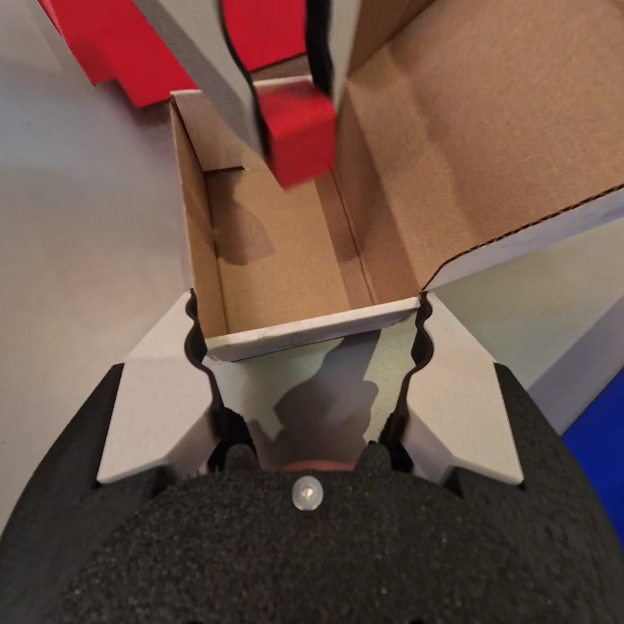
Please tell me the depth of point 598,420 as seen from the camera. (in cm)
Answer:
Looks like 15.4 cm.
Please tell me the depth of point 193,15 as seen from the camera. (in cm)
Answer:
Looks like 6.6 cm.
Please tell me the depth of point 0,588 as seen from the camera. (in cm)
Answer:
Looks like 4.2 cm.
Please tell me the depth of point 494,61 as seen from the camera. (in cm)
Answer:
Looks like 11.2 cm.
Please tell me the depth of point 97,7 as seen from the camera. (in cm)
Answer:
Looks like 15.3 cm.
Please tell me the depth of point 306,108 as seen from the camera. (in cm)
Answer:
Looks like 9.1 cm.
